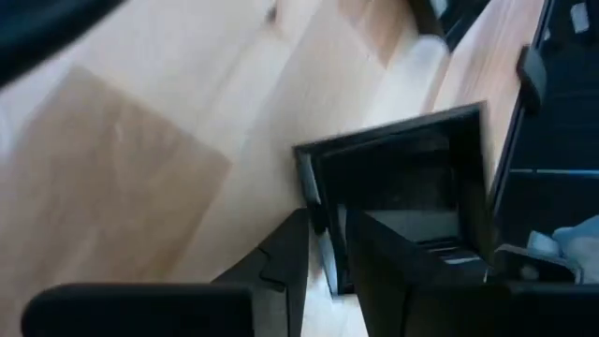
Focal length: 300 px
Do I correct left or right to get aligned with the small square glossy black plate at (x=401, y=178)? Right
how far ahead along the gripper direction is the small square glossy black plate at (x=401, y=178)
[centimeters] Approximately 1.4 centimeters
